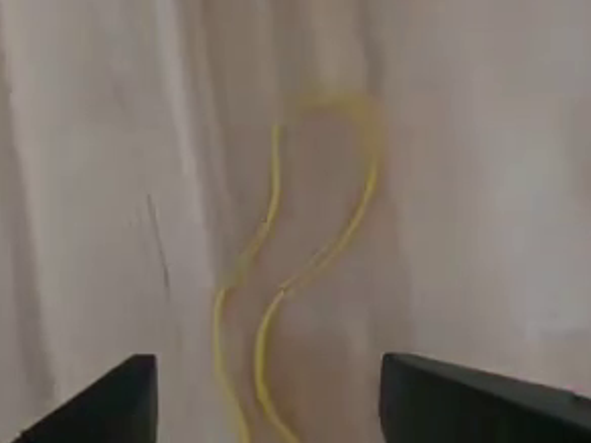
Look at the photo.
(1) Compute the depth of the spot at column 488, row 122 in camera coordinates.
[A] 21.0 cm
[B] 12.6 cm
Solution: [A] 21.0 cm
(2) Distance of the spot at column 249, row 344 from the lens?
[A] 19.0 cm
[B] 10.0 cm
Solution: [A] 19.0 cm
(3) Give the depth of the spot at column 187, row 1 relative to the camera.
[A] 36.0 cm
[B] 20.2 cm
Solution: [B] 20.2 cm
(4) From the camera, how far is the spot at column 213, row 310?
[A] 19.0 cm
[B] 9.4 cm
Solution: [A] 19.0 cm
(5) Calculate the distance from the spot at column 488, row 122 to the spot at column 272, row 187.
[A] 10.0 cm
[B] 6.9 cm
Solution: [B] 6.9 cm
